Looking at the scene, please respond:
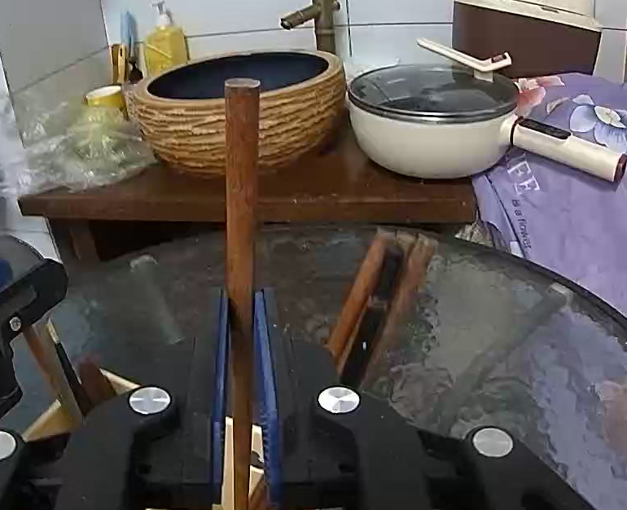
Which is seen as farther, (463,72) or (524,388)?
(463,72)

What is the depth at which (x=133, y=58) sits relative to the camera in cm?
105.1

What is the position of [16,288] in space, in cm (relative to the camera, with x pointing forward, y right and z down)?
(16.0, -10.7, 1.6)

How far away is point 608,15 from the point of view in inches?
36.53

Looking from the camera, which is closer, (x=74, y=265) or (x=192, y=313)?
(x=192, y=313)

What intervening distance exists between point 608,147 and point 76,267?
1004mm

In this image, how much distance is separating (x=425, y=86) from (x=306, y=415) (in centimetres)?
74.6

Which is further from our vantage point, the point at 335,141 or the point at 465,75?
the point at 335,141

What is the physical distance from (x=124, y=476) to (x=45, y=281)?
5.35 inches

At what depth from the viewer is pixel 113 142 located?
32.79 inches

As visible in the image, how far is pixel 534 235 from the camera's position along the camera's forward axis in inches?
26.59

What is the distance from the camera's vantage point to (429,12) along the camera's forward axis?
984 mm

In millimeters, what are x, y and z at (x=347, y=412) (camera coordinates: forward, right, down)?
(83, 6, 27)

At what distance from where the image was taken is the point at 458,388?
434 millimetres

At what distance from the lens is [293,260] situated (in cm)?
62.3

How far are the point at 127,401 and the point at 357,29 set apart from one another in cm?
108.1

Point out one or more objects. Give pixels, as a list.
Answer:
- wooden stick [242, 168]

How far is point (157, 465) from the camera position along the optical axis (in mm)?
72
